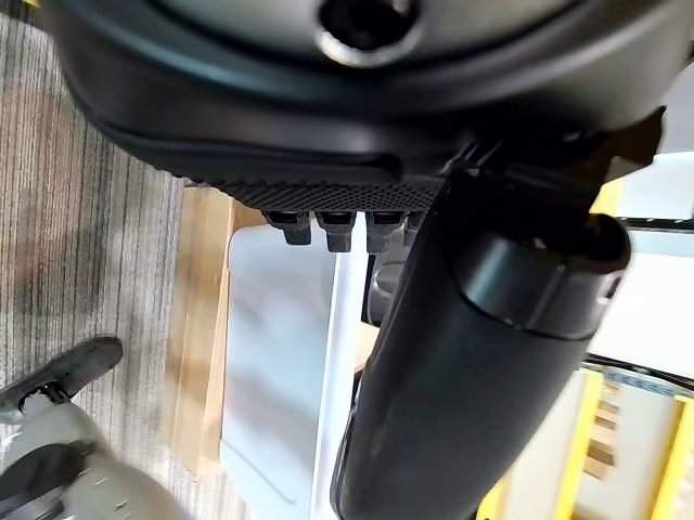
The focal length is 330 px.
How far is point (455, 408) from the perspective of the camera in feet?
0.22

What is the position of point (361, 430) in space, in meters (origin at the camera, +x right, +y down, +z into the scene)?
(0.000, 0.041, 0.085)

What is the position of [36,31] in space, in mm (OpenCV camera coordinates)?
(-461, -340, 447)

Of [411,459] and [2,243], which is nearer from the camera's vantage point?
[411,459]

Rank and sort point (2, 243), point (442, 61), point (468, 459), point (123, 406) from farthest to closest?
point (123, 406) > point (2, 243) > point (468, 459) > point (442, 61)

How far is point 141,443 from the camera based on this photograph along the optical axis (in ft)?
2.09

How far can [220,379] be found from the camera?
0.53m

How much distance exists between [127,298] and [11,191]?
220 millimetres

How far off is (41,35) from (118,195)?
0.24 meters

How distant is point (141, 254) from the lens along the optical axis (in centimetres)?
58.5

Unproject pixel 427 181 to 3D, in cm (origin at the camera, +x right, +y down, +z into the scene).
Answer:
(1.4, -1.9, 6.9)

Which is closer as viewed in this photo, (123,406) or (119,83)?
(119,83)

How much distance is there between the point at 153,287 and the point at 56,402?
218 millimetres

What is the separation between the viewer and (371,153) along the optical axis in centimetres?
5.9

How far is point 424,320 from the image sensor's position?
6.4 centimetres

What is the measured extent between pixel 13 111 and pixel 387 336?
66.8 cm

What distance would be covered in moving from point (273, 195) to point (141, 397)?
717 millimetres

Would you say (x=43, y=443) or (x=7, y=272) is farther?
(x=7, y=272)

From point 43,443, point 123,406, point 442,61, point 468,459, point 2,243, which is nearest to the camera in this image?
point 442,61

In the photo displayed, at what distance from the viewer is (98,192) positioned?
0.53 metres

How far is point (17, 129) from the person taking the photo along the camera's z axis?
45.6 cm

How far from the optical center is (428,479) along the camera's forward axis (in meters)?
0.08

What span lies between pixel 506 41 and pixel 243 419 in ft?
1.76
